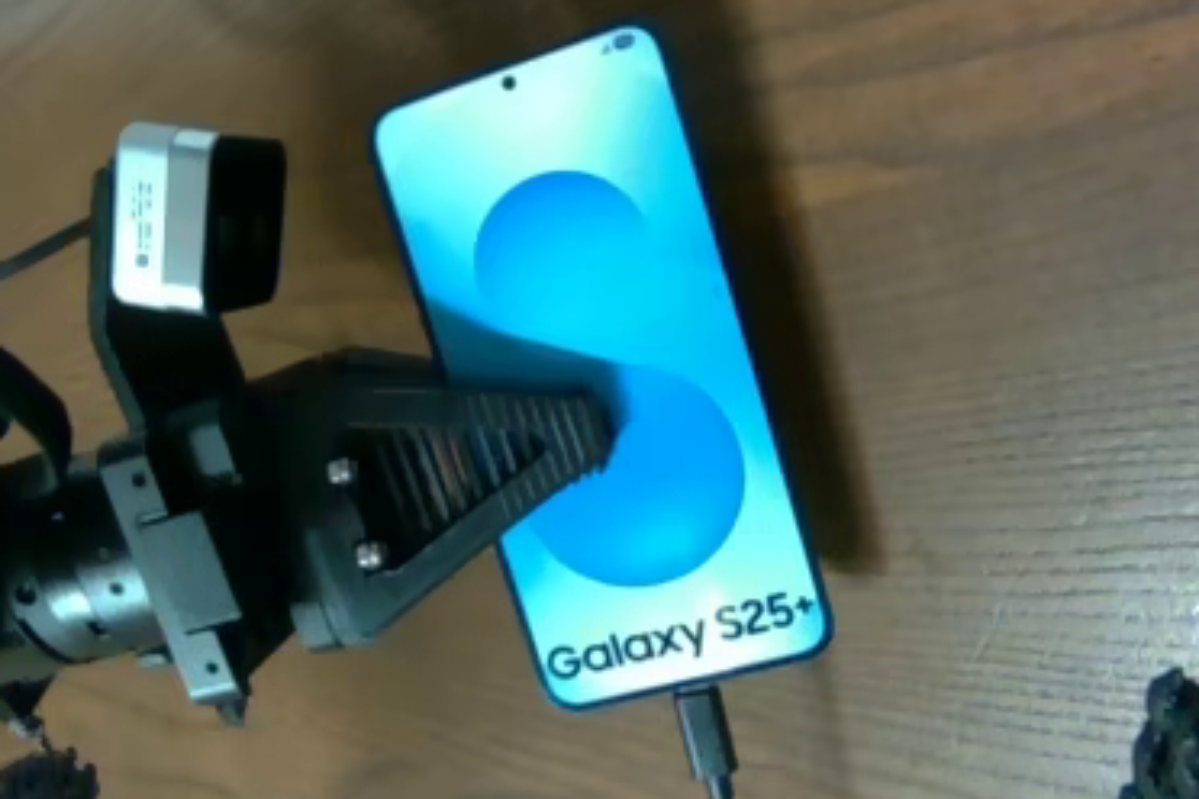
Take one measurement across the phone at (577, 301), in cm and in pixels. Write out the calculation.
Physical size ≈ 15.4 cm
Edge pixels: (507, 68), (694, 685)
Size in the image = sqrt((694 - 507)^2 + (685 - 68)^2) = 645 px
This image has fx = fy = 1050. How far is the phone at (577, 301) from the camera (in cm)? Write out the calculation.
Depth = focal length * physical size / size in the image = 1050 * 15.4 / 645 = 25.1 cm
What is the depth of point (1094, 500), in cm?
22.2
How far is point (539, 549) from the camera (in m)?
0.262
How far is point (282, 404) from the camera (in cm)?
24.3
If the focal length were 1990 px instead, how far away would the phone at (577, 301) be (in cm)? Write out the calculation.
Depth = focal length * physical size / size in the image = 1990 * 15.4 / 645 = 47.5 cm
